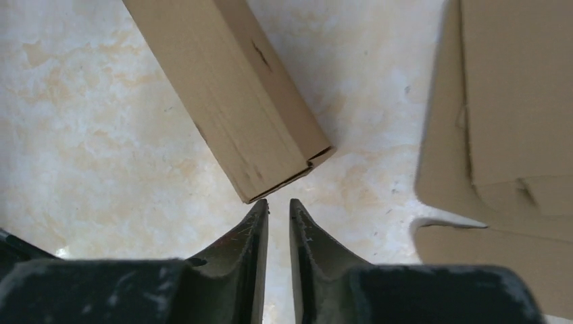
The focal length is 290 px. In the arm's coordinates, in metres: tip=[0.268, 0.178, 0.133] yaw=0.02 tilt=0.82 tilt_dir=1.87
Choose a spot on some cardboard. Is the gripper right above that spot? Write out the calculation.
Cardboard: pixel (203, 35)
Spot straight below the gripper: (319, 176)
Gap right in the image ≈ -0.051 m
Gap up in the image ≈ 0.093 m
Image right, in the arm's axes = (cos(yaw), sin(yaw)) = (cos(0.02), sin(0.02)) = (1.000, 0.020)
Image up, in the arm's axes = (-sin(yaw), cos(yaw)) = (-0.020, 1.000)
Move = gap right · image right + gap up · image up = -0.051 · (1.000, 0.020) + 0.093 · (-0.020, 1.000) = (-0.053, 0.092) m
Goal = tip + move = (0.268, 0.178) + (-0.053, 0.092) = (0.215, 0.270) m
Distance to move = √((-0.053)² + 0.092²) = 0.106 m
Lined up (within 0.02 m)? 0.106 ≥ 0.02, so no
